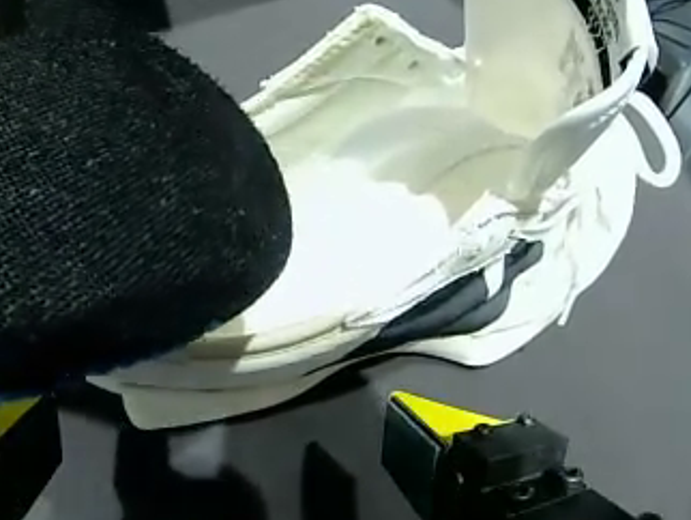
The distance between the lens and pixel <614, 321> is 23.2 centimeters.
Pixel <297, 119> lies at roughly 13.9 centimeters from the camera.
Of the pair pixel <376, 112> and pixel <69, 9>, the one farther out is pixel <376, 112>.
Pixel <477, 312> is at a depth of 16.3 centimeters.
